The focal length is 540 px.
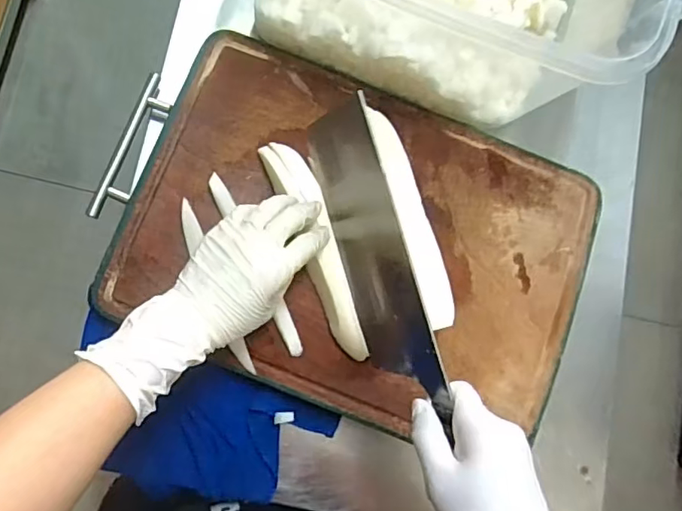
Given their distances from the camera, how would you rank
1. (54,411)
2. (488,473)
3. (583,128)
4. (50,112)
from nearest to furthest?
(54,411), (488,473), (583,128), (50,112)

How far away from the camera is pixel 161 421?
0.47 m

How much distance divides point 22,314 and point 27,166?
357mm

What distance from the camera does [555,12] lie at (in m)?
0.54

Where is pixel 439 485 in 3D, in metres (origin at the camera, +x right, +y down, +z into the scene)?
(0.057, 0.139, 0.350)

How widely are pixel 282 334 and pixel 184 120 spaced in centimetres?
21.4

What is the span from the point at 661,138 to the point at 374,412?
136.8cm

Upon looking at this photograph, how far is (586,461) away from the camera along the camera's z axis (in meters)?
0.56

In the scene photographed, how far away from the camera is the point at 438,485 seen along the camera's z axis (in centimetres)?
35.0

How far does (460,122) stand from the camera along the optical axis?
0.55 m

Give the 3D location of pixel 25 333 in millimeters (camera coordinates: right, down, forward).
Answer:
(-718, 179, 1148)

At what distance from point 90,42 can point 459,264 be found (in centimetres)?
115.4

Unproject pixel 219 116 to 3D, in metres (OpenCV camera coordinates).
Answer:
(-0.114, -0.130, 0.487)

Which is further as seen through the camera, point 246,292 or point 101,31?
point 101,31

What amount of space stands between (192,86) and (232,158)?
82mm

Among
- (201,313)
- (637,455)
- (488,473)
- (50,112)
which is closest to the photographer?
(488,473)

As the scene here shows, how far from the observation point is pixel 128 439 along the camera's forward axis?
1.507 ft

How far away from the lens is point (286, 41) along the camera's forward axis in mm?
502

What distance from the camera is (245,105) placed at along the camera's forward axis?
1.627 ft

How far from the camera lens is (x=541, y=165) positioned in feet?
1.83

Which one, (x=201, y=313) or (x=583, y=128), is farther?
(x=583, y=128)

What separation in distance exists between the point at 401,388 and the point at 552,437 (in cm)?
16.8
